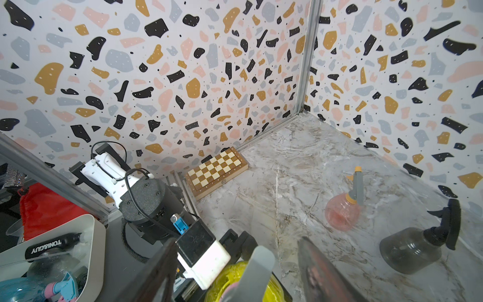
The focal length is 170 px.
fingertips to the grey-orange nozzle at (356, 185), forward component along the tool axis only, in centimetres? Round it. -> 28 cm.
What direction, left or right, puts the gripper in line with the grey-orange nozzle at (356, 185)? -> Right.
